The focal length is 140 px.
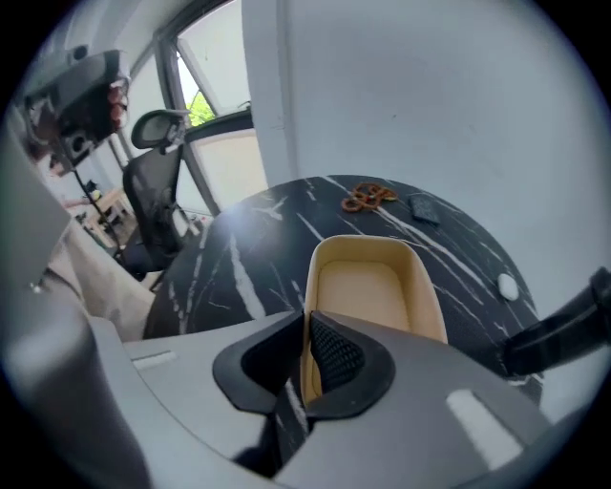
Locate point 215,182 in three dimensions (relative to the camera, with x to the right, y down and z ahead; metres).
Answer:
(-0.839, -0.550, 1.127)

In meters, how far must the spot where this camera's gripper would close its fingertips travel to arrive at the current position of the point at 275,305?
0.081

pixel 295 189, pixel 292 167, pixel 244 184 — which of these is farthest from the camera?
pixel 244 184

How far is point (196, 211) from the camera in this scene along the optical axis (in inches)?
57.35

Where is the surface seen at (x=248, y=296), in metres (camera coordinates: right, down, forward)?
(-0.081, 0.074, 0.184)

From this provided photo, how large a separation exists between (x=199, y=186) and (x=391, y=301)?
1581 mm

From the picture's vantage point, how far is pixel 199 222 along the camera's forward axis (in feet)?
3.753

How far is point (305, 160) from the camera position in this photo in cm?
46.4

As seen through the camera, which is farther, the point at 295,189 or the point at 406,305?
the point at 295,189

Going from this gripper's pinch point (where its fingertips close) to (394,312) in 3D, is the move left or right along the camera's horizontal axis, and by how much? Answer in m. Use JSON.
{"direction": "right", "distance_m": 0.106}

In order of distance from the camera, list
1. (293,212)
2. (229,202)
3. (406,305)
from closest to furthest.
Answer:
(406,305), (293,212), (229,202)

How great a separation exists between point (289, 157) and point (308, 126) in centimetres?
11.6

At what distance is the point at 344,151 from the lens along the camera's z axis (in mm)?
400

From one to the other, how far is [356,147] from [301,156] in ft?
0.614

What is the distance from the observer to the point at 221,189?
116.7cm

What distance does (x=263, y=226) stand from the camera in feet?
0.918

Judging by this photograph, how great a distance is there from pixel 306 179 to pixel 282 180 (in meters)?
0.127

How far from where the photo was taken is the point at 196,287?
0.192 metres

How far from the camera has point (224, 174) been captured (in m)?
1.021

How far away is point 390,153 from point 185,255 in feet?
1.919

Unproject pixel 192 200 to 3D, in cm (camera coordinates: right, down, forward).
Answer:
(-127.7, -47.9, 131.7)

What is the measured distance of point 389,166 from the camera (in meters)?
0.383

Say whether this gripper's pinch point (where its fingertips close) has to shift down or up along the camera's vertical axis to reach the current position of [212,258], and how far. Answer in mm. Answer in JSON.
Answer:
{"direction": "up", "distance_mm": 26}

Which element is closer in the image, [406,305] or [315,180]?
[406,305]

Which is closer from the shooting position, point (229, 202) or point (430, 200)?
point (430, 200)

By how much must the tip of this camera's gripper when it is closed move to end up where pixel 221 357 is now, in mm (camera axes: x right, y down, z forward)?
(-32, -2, -58)

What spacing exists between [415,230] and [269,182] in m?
0.504
